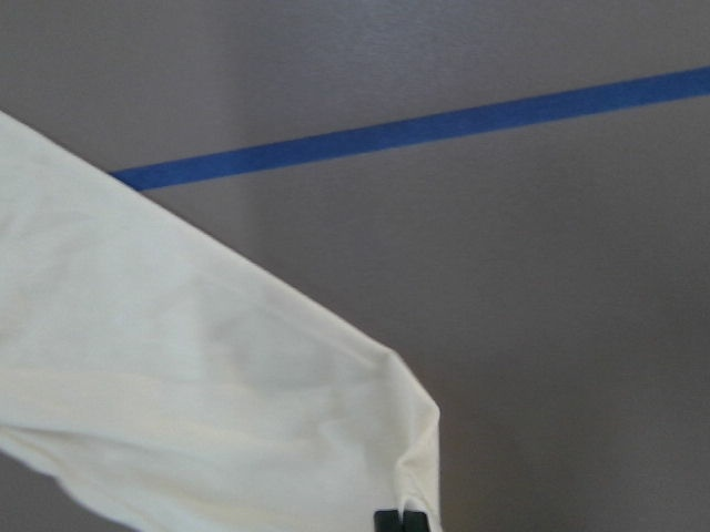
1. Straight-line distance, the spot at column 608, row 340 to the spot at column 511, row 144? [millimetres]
80 mm
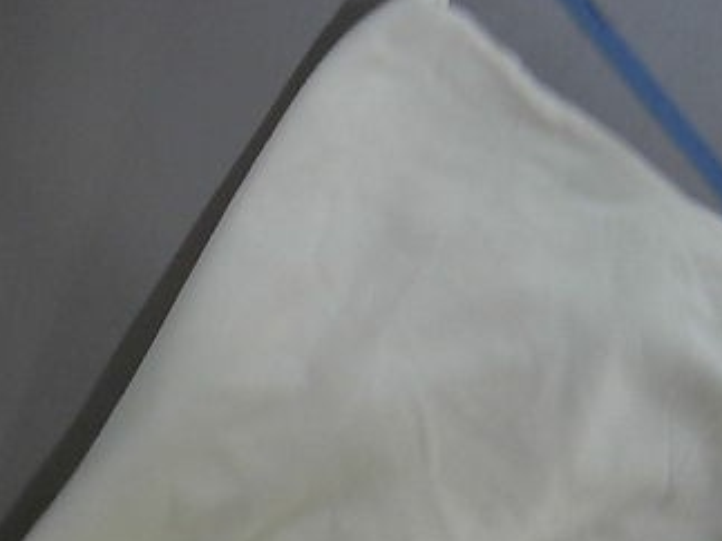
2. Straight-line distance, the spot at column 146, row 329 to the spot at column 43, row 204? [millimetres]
44 mm
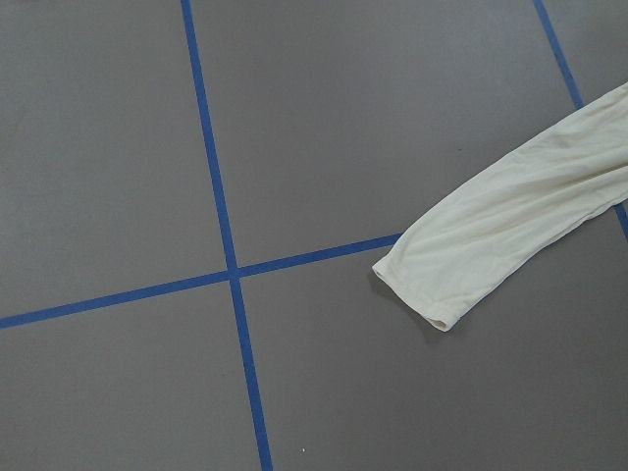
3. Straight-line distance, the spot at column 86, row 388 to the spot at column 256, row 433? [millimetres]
166 mm
